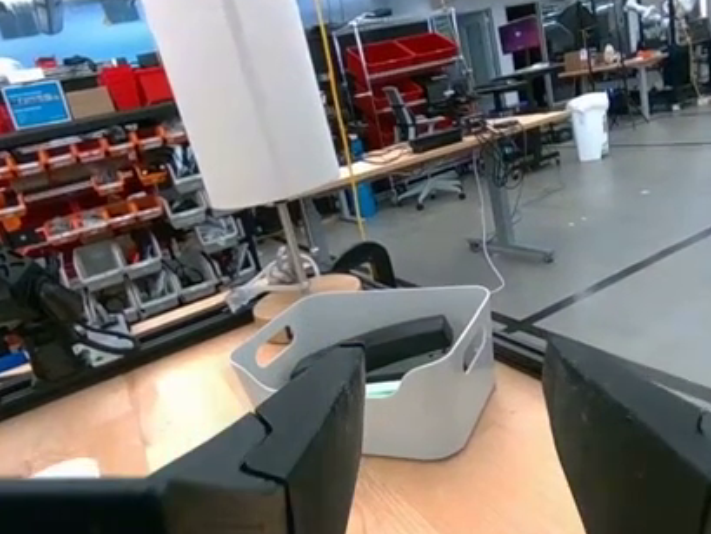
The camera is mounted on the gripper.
**Question:** Which is closest to the camera between the point at [385, 407] and the point at [480, 153]?
1. the point at [385, 407]
2. the point at [480, 153]
**Answer:** 1

**Question:** Which is closest to the camera between the point at [209, 300] and the point at [482, 347]?
1. the point at [482, 347]
2. the point at [209, 300]
**Answer:** 1

**Question:** Which is closest to the camera between the point at [54, 331] and the point at [536, 453]?
1. the point at [54, 331]
2. the point at [536, 453]
**Answer:** 2

**Question:** I need to know: is the point at [265, 475] over 0.1 m from the camera?
1. Yes
2. No
**Answer:** 2

**Question:** distance from the point at [480, 153] to the point at [54, 331]?
1. 1.771 m
2. 2.670 m
**Answer:** 2

